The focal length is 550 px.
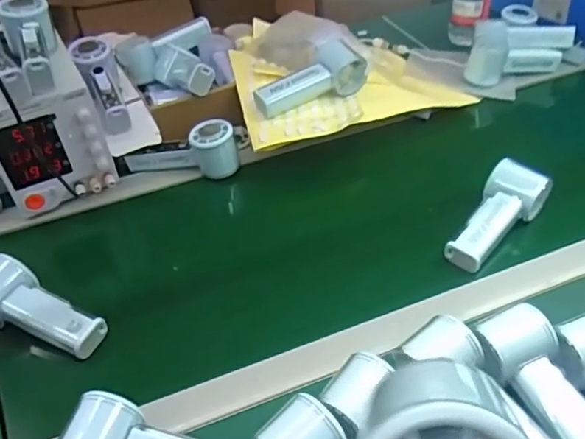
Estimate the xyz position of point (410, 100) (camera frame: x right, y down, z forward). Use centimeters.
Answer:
(17.5, -17.7, 80.9)

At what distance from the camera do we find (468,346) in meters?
0.461

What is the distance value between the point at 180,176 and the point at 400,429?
2.035ft

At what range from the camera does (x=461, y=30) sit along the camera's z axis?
3.266 ft

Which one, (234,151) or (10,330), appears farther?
(234,151)

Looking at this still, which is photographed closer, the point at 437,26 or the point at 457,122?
the point at 457,122

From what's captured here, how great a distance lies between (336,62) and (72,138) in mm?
355

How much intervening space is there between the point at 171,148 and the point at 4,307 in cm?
29.0

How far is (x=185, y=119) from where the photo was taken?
756 millimetres

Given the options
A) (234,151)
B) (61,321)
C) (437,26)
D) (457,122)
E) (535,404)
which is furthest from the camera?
(437,26)

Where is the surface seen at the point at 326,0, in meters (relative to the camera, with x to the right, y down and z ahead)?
(0.072, -0.471, 1.172)

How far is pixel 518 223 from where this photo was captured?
645 millimetres

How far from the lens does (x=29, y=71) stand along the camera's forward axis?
1.968 ft

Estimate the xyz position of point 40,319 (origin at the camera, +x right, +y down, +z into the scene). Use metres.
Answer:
(-0.255, 0.101, 0.553)

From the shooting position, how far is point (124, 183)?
0.732 m

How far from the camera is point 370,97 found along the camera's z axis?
80.2cm

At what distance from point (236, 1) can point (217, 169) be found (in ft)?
6.750

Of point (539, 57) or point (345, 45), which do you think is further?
point (539, 57)

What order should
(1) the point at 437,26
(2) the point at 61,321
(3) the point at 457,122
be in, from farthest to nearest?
1. (1) the point at 437,26
2. (3) the point at 457,122
3. (2) the point at 61,321

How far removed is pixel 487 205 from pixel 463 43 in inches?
19.51

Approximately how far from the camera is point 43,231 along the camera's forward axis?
0.712 metres

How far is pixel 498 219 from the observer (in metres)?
0.605

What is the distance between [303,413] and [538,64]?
0.735 meters
